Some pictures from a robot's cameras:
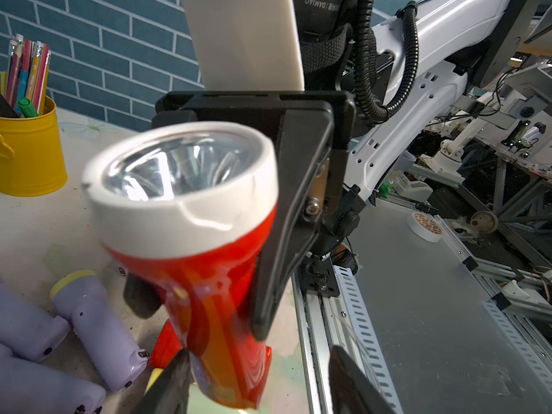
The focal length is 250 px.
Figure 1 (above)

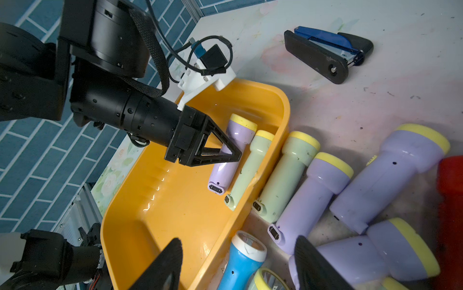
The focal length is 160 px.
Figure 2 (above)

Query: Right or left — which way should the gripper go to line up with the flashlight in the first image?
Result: left
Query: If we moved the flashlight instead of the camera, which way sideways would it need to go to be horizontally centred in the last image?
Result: left
